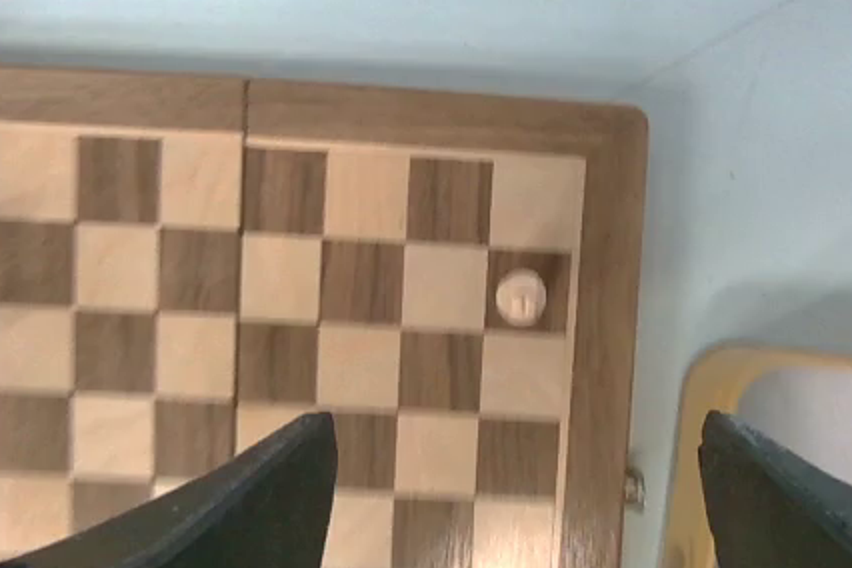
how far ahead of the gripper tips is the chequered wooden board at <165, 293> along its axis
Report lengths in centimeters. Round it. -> Approximately 11 centimeters
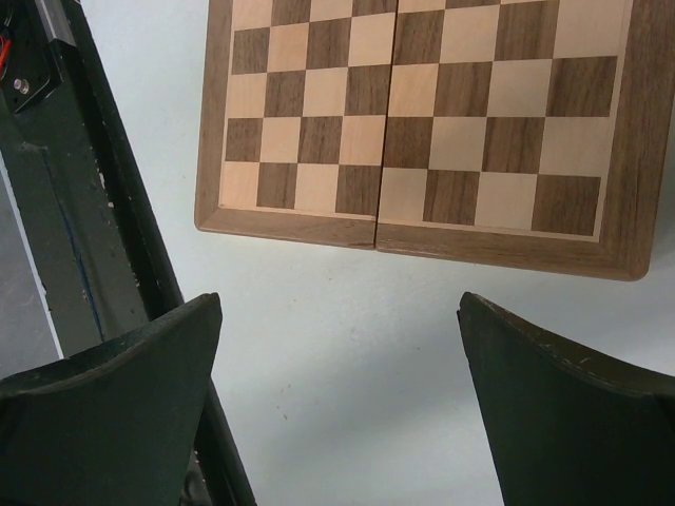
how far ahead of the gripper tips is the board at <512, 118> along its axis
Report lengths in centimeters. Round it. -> Approximately 12 centimeters
